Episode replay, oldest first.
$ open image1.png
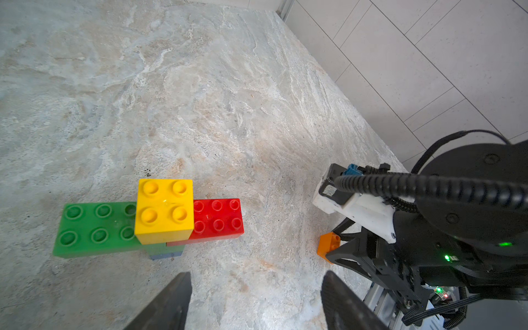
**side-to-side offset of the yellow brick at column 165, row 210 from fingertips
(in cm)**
Compared with the fingertips, the yellow brick at column 165, row 210 sits off to the side by 5.4 centimeters left.

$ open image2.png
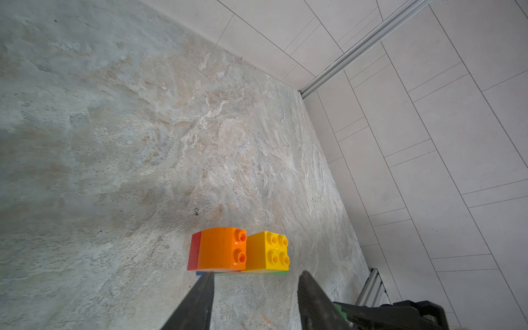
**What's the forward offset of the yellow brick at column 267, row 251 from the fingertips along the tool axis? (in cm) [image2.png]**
Looking down the gripper's axis, the fingertips are behind the yellow brick at column 267, row 251 by 5.7 centimeters.

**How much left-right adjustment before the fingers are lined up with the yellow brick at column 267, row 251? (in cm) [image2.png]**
Centering the tool tip on the yellow brick at column 267, row 251 calls for a sideways translation of 1.1 centimeters right.

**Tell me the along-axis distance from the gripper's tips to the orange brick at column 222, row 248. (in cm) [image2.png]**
The approach depth from the fingertips to the orange brick at column 222, row 248 is about 4.8 centimeters.

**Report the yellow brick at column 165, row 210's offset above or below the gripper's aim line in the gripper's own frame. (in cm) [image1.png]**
Measured in the wrist cam image, the yellow brick at column 165, row 210's vertical distance from the end effector's aim line is 2.1 centimeters up.

